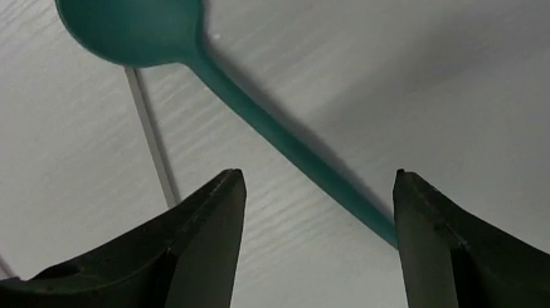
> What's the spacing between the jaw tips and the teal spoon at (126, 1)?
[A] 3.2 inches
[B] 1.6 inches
[A]
